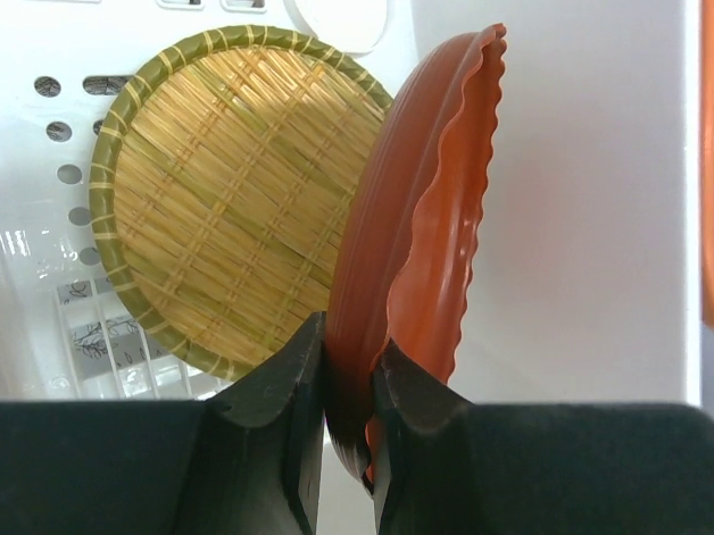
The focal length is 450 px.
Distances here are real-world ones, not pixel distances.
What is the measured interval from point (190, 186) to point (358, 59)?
127mm

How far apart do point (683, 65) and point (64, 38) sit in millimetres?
253

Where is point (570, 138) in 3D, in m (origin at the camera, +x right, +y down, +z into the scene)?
(0.103, -0.062, 0.216)

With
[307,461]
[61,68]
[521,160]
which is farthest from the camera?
[521,160]

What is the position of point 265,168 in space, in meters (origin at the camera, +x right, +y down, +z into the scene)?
(-0.047, -0.050, 0.226)

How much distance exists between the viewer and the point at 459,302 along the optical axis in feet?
0.584

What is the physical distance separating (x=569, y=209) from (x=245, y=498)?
0.715ft

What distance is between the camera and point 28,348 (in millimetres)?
188

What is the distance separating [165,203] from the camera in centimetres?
20.0

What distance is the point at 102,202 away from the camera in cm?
18.0

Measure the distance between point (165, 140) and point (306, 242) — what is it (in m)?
0.084

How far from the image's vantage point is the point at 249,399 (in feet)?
0.255

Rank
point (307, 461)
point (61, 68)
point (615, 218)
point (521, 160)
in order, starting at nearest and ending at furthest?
1. point (307, 461)
2. point (61, 68)
3. point (615, 218)
4. point (521, 160)

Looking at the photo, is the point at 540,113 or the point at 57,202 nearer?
the point at 57,202

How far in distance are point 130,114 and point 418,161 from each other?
0.147 metres

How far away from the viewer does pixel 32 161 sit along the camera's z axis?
7.21 inches

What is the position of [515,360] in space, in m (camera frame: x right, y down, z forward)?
(0.096, 0.056, 0.270)

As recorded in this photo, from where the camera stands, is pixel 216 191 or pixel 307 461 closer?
pixel 307 461

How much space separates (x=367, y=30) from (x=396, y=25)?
0.074ft

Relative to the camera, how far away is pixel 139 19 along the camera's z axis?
0.200 metres

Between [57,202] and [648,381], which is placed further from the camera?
[648,381]

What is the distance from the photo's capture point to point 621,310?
0.700ft

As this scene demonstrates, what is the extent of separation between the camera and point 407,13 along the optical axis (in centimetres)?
27.3
